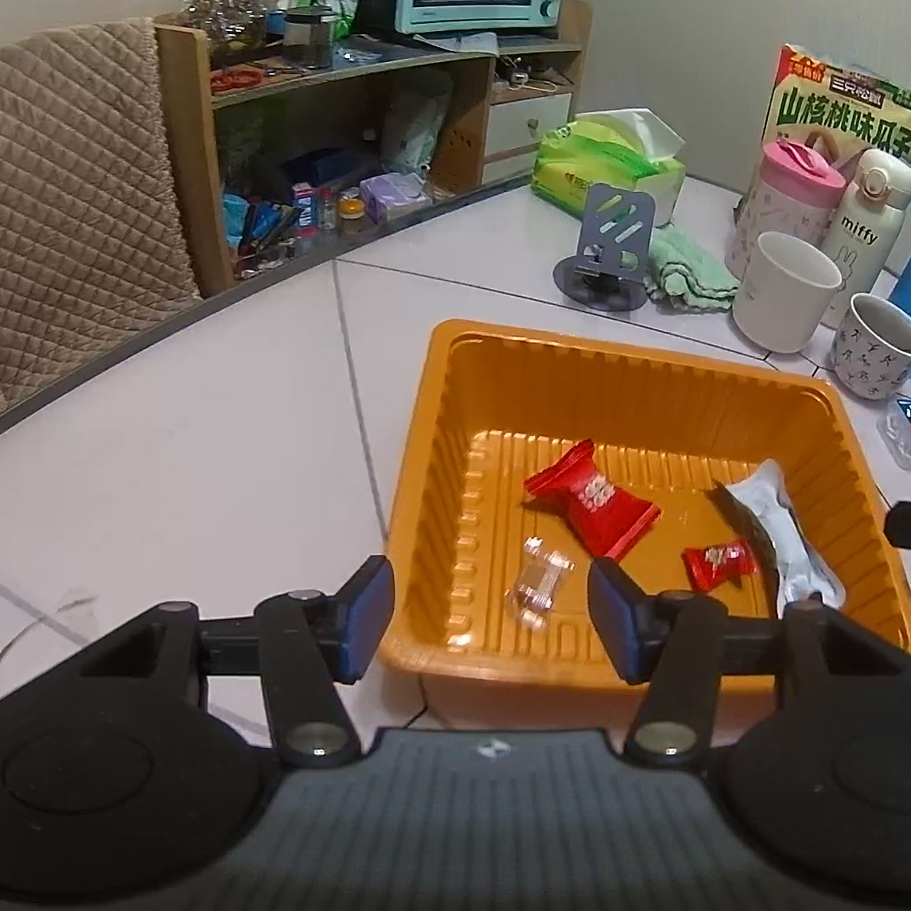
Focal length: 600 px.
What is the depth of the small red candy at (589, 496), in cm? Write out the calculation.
Actual size: about 6.4 cm
Endpoints: (556, 463), (634, 541)
Apparent size = sqrt((634 - 556)^2 + (541 - 463)^2) = 110 px
Distance = focal length * actual size / apparent size = 600 * 6.4 / 110 = 34.9 cm
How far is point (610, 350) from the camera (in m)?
0.355
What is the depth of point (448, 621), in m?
0.290
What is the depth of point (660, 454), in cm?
38.9
